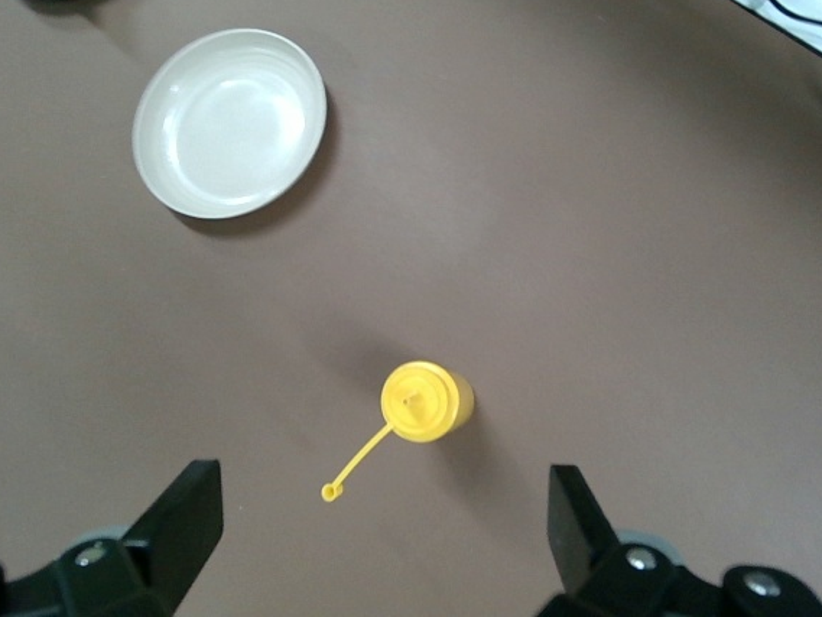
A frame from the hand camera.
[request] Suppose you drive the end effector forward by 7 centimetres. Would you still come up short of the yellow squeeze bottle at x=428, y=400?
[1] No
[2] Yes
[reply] 2
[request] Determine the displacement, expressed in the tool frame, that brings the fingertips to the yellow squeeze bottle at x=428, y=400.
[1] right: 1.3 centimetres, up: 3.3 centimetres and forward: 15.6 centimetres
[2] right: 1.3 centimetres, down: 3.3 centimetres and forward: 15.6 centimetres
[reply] 2
